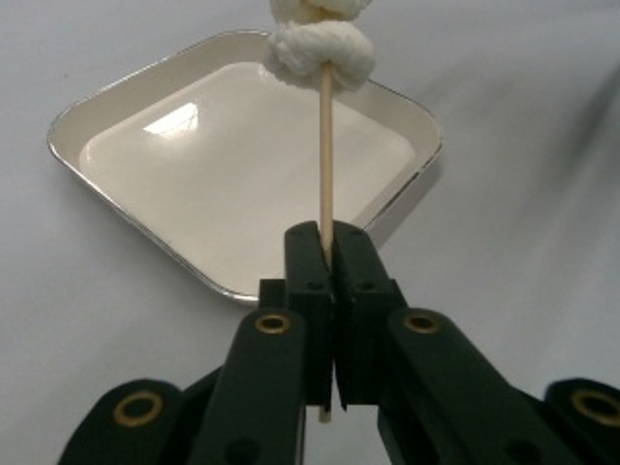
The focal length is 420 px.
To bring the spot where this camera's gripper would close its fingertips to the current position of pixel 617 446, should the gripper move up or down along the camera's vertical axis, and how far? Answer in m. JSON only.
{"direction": "down", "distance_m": 0.018}

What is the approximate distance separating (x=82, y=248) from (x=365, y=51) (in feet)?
0.445

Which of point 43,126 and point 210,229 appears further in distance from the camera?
point 43,126

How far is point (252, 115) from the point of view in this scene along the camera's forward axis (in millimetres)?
232

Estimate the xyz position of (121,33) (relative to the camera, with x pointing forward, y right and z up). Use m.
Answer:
(0.275, -0.128, 0.135)

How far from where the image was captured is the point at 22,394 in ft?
0.433

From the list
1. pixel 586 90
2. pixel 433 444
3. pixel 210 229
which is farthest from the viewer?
pixel 586 90

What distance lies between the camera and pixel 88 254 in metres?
0.168

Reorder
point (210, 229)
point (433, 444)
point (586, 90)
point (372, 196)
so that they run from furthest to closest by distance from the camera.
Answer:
point (586, 90)
point (372, 196)
point (210, 229)
point (433, 444)

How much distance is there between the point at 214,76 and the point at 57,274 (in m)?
0.150

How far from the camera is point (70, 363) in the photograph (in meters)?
0.140

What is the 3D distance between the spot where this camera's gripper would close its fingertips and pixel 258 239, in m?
0.071

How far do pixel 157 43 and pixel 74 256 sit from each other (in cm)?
17.4

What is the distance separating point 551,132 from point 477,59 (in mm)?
82

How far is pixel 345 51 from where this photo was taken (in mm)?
108

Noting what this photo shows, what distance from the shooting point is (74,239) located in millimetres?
172

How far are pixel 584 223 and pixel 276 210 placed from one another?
150mm

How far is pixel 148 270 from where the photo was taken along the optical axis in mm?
167

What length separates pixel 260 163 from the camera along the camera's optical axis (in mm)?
209

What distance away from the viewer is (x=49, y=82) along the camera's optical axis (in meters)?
0.235

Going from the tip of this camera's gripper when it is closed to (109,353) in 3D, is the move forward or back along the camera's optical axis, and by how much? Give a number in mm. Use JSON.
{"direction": "forward", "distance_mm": 30}

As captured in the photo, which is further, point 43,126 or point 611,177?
point 611,177

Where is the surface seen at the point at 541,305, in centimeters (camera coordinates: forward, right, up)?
(18.0, 9.5, -3.0)

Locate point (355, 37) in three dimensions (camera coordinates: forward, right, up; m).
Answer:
(0.108, 0.011, 0.049)

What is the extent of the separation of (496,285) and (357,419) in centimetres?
8.6

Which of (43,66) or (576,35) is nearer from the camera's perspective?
(43,66)

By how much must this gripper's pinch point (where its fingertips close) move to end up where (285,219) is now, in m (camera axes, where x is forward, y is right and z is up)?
(0.075, -0.012, 0.013)
